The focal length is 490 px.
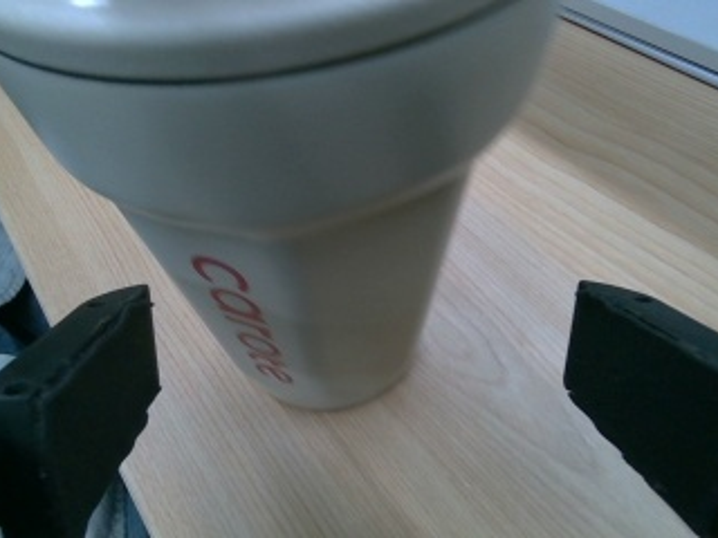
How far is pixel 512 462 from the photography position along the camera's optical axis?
0.155 meters

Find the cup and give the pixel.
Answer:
(317, 225)

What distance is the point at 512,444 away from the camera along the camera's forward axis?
158mm

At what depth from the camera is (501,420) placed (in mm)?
162

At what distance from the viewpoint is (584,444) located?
0.158 m

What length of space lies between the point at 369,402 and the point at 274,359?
54 millimetres

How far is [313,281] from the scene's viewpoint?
0.091 m

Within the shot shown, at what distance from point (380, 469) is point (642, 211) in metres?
0.150

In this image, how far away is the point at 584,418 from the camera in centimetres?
16.3

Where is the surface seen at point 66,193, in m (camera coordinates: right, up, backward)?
(-0.139, 0.036, -0.221)

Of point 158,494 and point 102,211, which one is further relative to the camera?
point 102,211

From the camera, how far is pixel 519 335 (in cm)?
17.9

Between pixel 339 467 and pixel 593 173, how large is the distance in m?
0.164

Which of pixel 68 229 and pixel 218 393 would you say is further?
pixel 68 229

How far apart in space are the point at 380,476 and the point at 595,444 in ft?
0.224

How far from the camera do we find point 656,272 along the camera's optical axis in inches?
7.59

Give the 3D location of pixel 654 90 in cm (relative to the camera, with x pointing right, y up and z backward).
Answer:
(14.5, 8.8, -25.1)
